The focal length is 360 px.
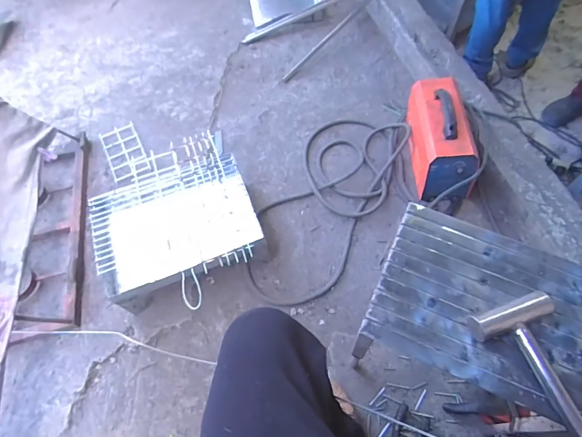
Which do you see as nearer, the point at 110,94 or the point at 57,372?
the point at 57,372

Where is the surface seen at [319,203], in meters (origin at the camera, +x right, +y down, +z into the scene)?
(0.094, -0.045, 1.116)

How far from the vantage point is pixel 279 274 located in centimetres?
101.4

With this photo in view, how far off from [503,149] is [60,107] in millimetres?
1568

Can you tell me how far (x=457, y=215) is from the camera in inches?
41.37

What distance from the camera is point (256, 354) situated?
0.47m

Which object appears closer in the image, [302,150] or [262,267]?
[262,267]

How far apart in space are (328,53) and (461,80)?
570 mm

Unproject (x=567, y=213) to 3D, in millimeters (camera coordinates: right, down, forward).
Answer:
(755, -14, 912)

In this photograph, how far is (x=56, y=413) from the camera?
2.915ft

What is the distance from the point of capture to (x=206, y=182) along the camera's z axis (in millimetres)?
1001

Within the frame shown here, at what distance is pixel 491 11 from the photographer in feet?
4.32

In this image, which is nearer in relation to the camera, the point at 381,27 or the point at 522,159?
the point at 522,159

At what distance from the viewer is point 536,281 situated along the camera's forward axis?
54.0cm

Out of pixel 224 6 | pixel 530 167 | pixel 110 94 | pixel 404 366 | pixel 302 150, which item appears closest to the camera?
pixel 404 366

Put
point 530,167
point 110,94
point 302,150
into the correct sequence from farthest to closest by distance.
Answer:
point 110,94 > point 302,150 > point 530,167

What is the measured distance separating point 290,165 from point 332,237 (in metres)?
0.30

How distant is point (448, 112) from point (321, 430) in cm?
85.0

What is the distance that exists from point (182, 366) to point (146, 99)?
1.00m

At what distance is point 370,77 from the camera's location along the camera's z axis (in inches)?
54.60

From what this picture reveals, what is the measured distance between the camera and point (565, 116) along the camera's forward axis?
1.52m

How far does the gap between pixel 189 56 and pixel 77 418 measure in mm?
1298

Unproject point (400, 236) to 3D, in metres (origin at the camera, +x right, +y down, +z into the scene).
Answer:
(0.189, 0.032, 0.603)
